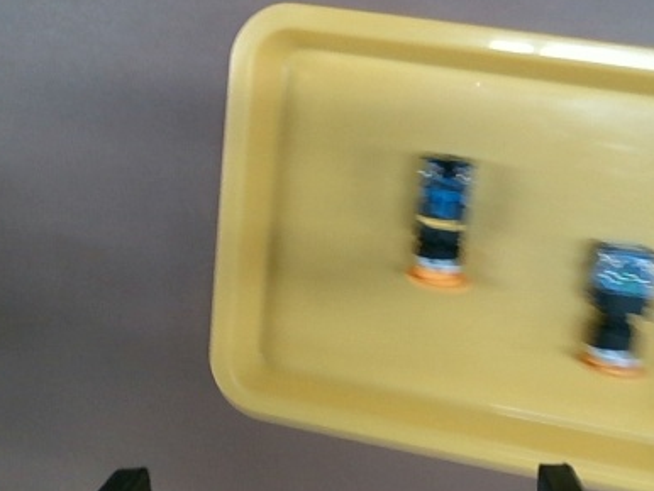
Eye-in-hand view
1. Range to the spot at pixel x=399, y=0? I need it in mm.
It's 386 mm away.
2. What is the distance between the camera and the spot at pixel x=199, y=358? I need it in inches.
Depth: 19.0 in.
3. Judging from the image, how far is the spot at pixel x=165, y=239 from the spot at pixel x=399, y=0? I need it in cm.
It comes to 22.4 cm.
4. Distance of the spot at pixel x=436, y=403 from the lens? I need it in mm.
437 mm or so.
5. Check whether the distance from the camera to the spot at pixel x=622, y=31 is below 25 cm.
No
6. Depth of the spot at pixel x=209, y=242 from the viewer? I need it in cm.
Around 45.7 cm.
